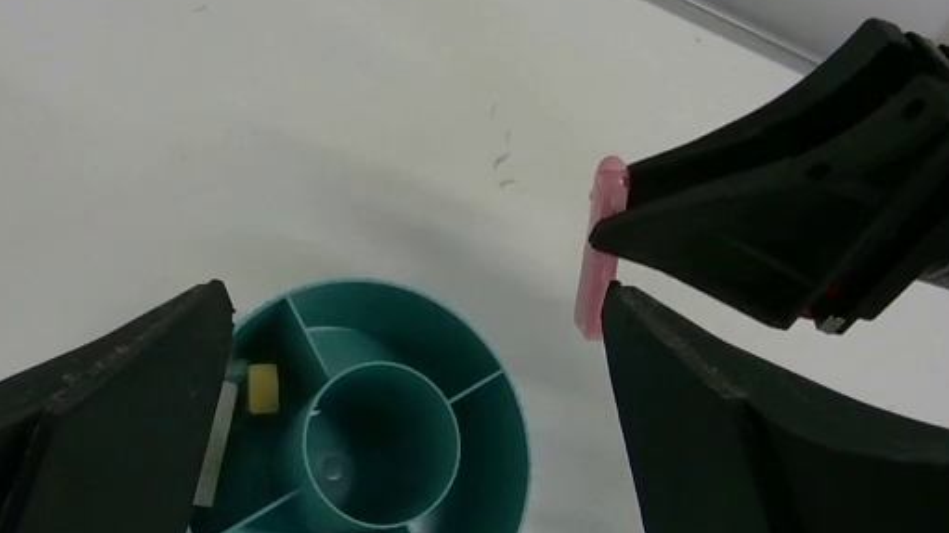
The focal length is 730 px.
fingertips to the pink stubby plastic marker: 14.9 cm
